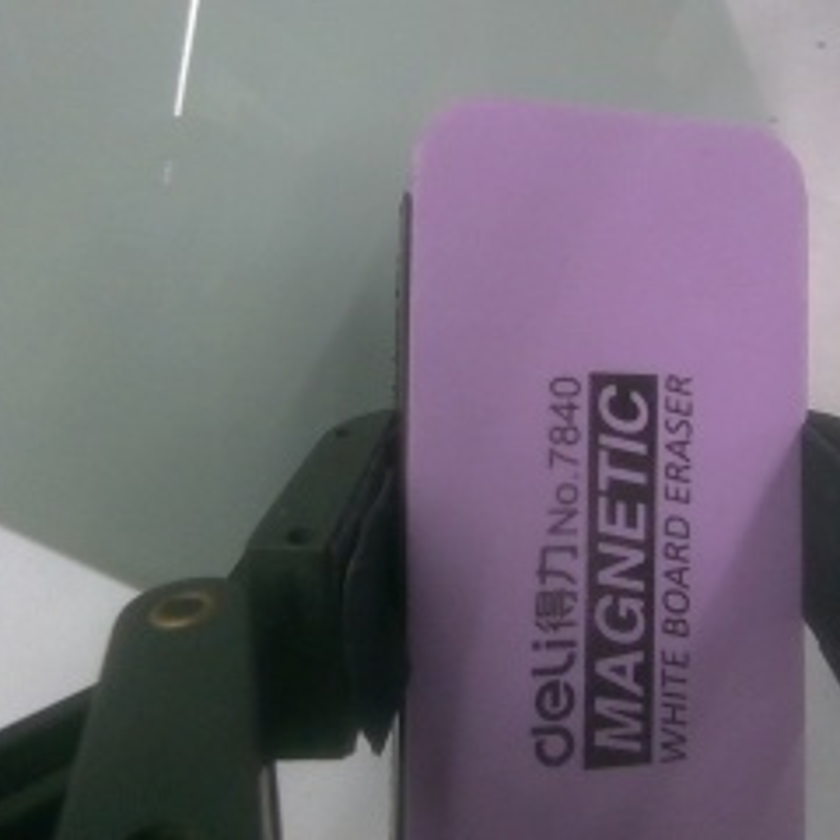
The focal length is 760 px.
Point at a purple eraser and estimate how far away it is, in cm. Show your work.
Location: (607, 362)
Opposite edges: (407, 470), (796, 470)
Span in pixels = 796 − 407 = 389 px
True span ≈ 4.2 cm
Distance = focal length × true span ÷ span in pixels = 760 × 4.2 ÷ 389 = 8.2 cm
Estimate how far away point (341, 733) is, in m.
0.070
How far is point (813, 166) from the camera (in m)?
0.275
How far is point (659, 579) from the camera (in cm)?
7.8
